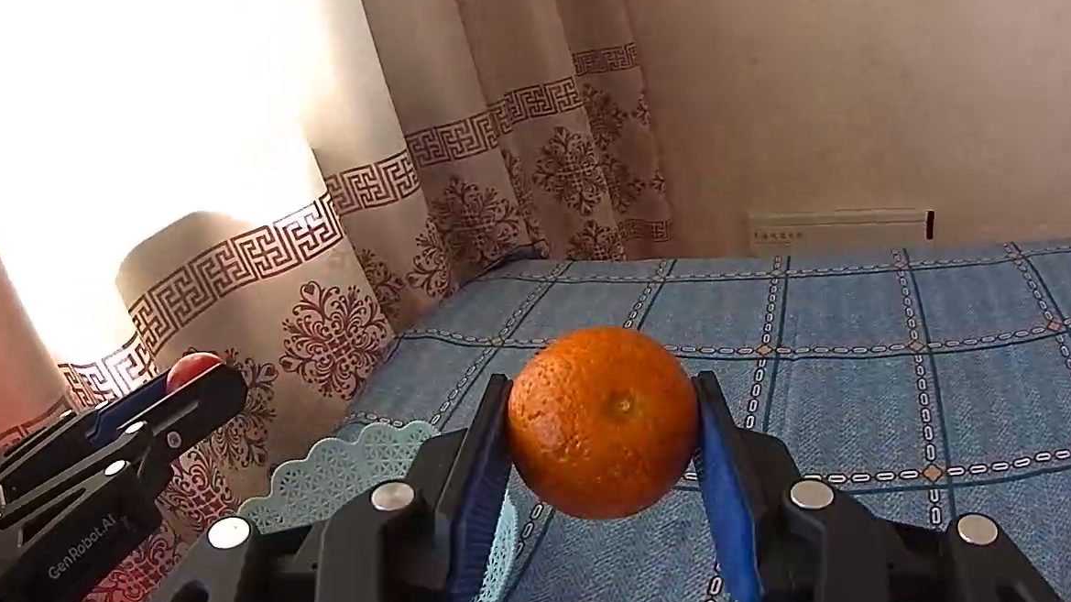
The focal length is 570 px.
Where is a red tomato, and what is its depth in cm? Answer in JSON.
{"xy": [197, 361], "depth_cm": 16.1}
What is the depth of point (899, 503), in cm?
27.8
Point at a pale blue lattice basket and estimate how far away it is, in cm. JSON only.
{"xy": [310, 489], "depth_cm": 34.3}
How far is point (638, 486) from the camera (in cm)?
9.5
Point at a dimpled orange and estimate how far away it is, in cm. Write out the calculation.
Position in the image: (599, 410)
Edges: (508, 422), (696, 422)
Size in pixels = 696 - 508 = 188 px
True size ≈ 3.5 cm
Distance from the camera = focal length * true size / size in pixels = 570 * 3.5 / 188 = 10.6 cm
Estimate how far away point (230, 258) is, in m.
0.462
